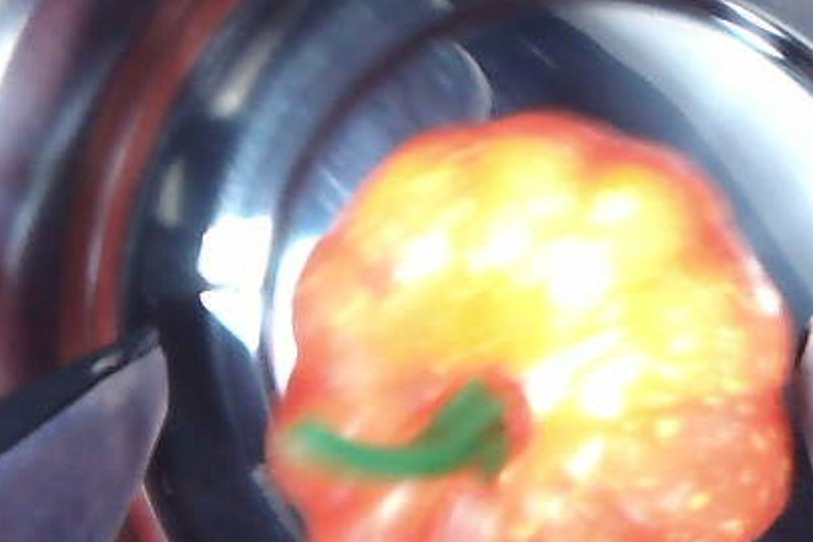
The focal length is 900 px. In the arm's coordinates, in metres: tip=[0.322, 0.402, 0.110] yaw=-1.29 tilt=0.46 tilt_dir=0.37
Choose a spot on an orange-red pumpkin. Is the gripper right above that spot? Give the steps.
Orange-red pumpkin: pixel (538, 362)
Going straight down, the gripper lands at: (482, 352)
Offset right in the image ≈ 0.008 m
Offset up in the image ≈ 0.001 m
Image right, in the arm's axes = (cos(yaw), sin(yaw)) = (cos(-1.29), sin(-1.29)) = (0.277, -0.961)
Image up, in the arm's axes = (-sin(yaw), cos(yaw)) = (0.961, 0.277)
Move = offset right · image right + offset up · image up = 0.008 · (0.277, -0.961) + 0.001 · (0.961, 0.277) = (0.003, -0.007) m
Goal = tip + move = (0.322, 0.402) + (0.003, -0.007) = (0.325, 0.395) m
Distance to move = √(0.003² + (-0.007)²) = 0.008 m
Lined up (within 0.02 m)? 0.008 < 0.02, so yes
